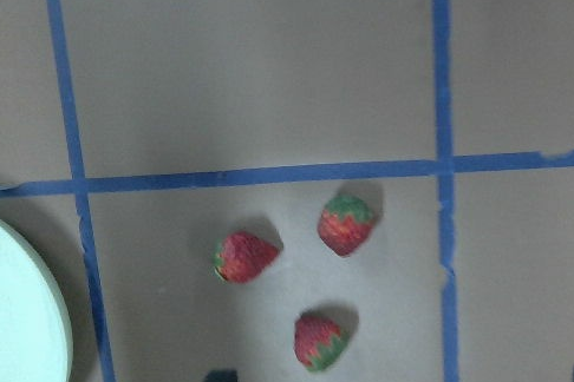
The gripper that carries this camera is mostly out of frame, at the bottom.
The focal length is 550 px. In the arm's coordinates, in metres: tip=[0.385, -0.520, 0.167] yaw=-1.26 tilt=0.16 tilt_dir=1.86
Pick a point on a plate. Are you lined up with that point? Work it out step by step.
Plate: pixel (26, 340)
Spot straight below the gripper: (429, 249)
Error right in the image: about -0.278 m
Error up in the image: about -0.067 m
Image right, in the arm's axes = (cos(yaw), sin(yaw)) = (cos(-1.26), sin(-1.26)) = (0.306, -0.952)
Image up, in the arm's axes = (-sin(yaw), cos(yaw)) = (0.952, 0.306)
Move = error right * image right + error up * image up = -0.278 * (0.306, -0.952) + (-0.067) * (0.952, 0.306) = (-0.149, 0.244) m
Target = tip + move = (0.385, -0.520) + (-0.149, 0.244) = (0.236, -0.276) m
Distance to move = sqrt((-0.149)^2 + 0.244^2) = 0.286 m
Lined up (within 0.02 m)? 0.286 >= 0.02, so no
